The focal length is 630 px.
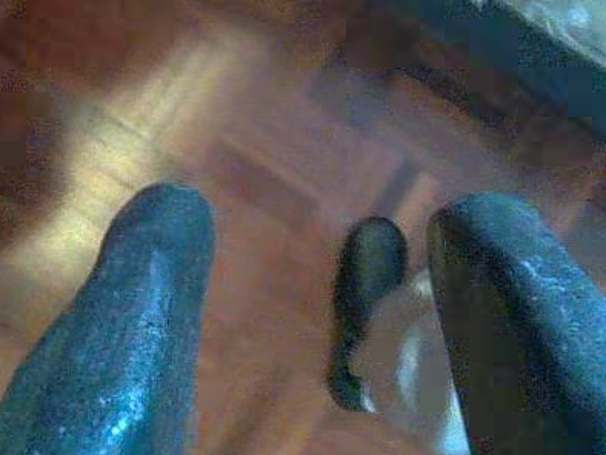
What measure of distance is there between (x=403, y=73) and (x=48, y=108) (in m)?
0.362

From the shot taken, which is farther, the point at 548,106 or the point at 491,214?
the point at 548,106

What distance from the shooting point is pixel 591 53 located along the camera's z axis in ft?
1.475

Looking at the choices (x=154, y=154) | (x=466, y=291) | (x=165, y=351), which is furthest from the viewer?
(x=154, y=154)

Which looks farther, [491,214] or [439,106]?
[439,106]

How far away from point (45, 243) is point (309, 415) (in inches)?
12.80

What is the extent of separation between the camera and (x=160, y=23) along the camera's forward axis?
609 mm

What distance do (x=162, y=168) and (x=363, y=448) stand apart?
361mm

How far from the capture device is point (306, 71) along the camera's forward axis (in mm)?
627

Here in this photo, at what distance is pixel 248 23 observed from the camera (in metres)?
0.618

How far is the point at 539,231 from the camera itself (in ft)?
0.272

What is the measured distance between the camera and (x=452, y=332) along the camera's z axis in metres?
0.095

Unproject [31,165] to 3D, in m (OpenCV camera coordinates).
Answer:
(-0.275, -0.063, 0.612)

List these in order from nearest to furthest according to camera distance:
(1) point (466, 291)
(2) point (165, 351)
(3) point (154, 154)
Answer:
(2) point (165, 351) → (1) point (466, 291) → (3) point (154, 154)

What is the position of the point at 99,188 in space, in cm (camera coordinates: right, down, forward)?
(-20.8, -4.0, 62.1)

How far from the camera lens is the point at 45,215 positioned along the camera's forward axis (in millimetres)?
620

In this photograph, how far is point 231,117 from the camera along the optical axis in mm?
625

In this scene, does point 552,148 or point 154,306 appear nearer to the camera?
point 154,306

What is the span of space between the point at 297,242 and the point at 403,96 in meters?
0.186

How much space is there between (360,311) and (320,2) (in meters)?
0.312

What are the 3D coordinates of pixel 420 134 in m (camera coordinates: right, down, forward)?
(0.120, -0.097, 0.644)

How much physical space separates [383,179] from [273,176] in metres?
0.114

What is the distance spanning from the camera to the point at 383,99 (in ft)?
2.089
